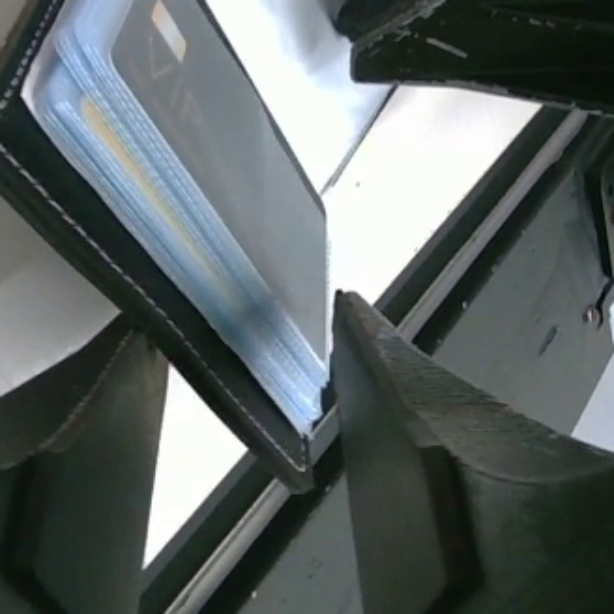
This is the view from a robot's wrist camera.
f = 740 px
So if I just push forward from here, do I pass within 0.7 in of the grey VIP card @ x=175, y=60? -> No
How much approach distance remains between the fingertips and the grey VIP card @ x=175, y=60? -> Roughly 32 mm
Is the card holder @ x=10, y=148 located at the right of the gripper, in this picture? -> No
